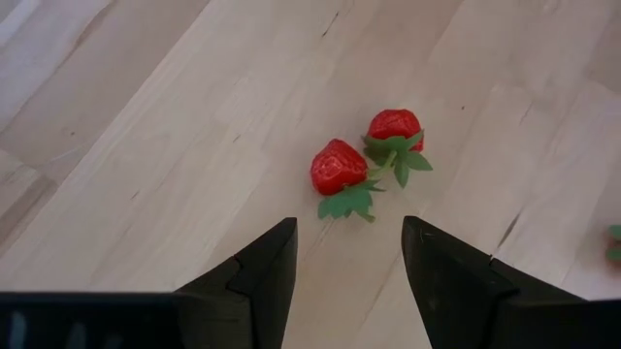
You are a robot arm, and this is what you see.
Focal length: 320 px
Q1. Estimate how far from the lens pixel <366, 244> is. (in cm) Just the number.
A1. 18.2

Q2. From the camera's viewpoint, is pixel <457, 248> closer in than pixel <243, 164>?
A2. Yes

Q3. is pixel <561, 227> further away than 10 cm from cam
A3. Yes

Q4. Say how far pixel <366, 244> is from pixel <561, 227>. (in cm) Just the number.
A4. 12.4

